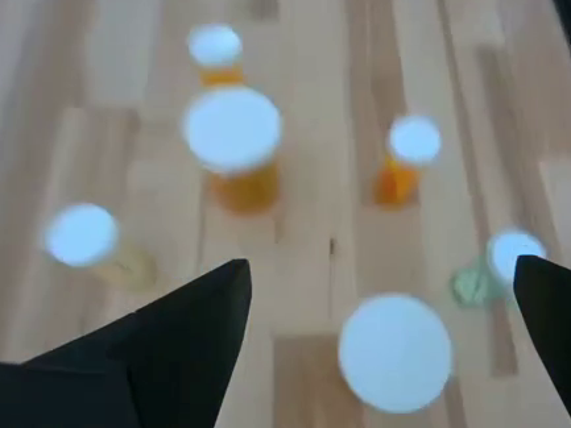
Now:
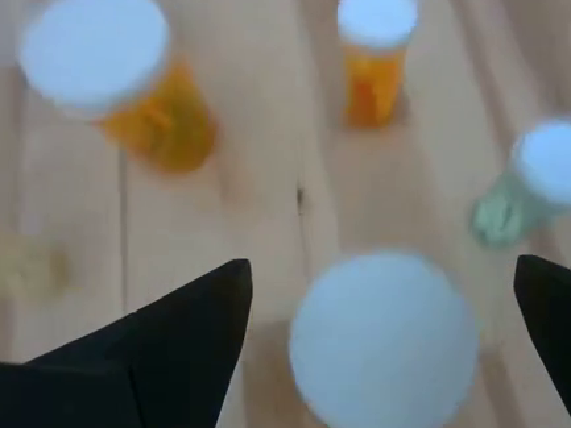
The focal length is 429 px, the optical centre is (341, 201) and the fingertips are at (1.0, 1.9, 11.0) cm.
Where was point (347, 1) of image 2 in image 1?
[397, 130]
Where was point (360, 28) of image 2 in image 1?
[401, 149]
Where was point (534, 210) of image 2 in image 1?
[494, 288]
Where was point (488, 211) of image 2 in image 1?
[464, 281]
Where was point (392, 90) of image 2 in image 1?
[410, 186]
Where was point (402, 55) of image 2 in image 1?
[424, 171]
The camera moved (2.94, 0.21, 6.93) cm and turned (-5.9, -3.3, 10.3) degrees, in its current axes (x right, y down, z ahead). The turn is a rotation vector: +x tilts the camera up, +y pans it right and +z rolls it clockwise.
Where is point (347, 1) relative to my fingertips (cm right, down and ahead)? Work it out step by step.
Same point in image 1: (397, 130)
Lens distortion: small
With the camera's turn undone = (397, 130) rotated by (5.9, 3.3, -10.3) degrees = (406, 72)
Parallax in y = 72 - 1 = 71 px
Pixels from centre = 72 - 201 = -129 px
Depth = (focal length * move down - pixels from centre * move ahead) / parallax = (429 * 0.21 - (-129) * 6.93) / 71 = (90.09 - (-893.97)) / 71 = 984.06 / 71 = 13.9 cm
Right of the camera = (x - centre x) * depth / focal length = (347 - 341) * 13.9 / 429 = 0.2 cm
Down from the camera = (y - centre y) * depth / focal length = (1 - 201) * 13.9 / 429 = -6.5 cm
From the fingertips = (right, down, depth) - fingertips = (0.2, -6.5, 13.9) - (1.0, 1.9, 11.0) = (-0.8, -8.4, 2.9) cm
Between the fingers? no
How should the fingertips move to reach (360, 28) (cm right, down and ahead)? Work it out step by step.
Same point in image 1: (401, 149)
Lens distortion: small
With the camera's turn undone = (401, 149) rotated by (5.9, 3.3, -10.3) degrees = (413, 90)
Parallax in y = 90 - 28 = 62 px
Pixels from centre = 90 - 201 = -111 px
Depth = (focal length * move down - pixels from centre * move ahead) / parallax = (429 * 0.21 - (-111) * 6.93) / 62 = (90.09 - (-769.23)) / 62 = 859.32 / 62 = 13.9 cm
Right of the camera = (x - centre x) * depth / focal length = (360 - 341) * 13.9 / 429 = 0.6 cm
Down from the camera = (y - centre y) * depth / focal length = (28 - 201) * 13.9 / 429 = -5.6 cm
From the fingertips = (right, down, depth) - fingertips = (0.6, -5.6, 13.9) - (1.0, 1.9, 11.0) = (-0.4, -7.5, 2.9) cm
Between the fingers? no
